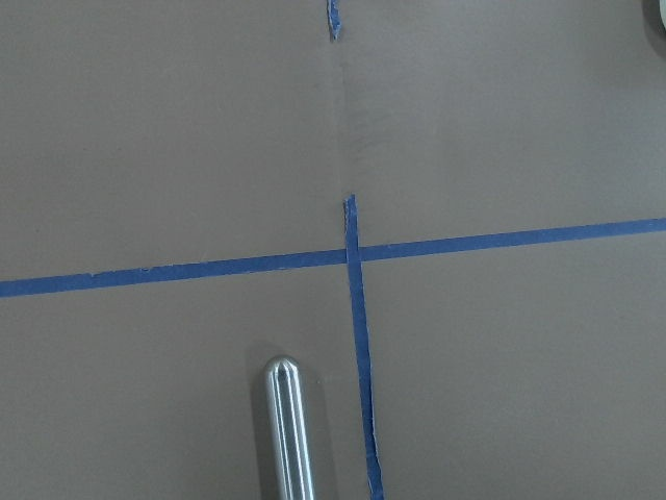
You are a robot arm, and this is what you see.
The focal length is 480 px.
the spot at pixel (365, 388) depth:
327mm
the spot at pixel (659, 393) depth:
365mm
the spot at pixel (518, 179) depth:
349mm
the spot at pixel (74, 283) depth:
298mm
